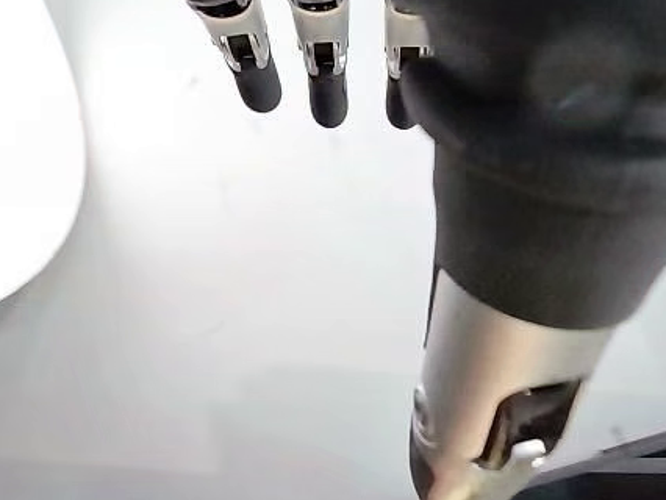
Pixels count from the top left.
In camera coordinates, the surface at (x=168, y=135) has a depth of 70 centimetres.
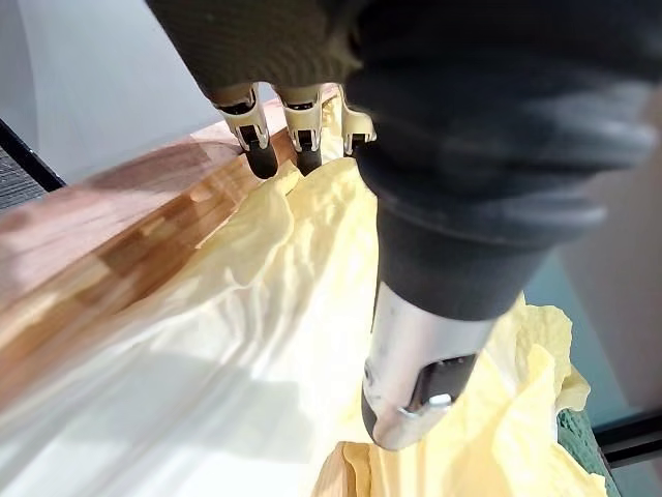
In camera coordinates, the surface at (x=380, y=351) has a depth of 8 centimetres.
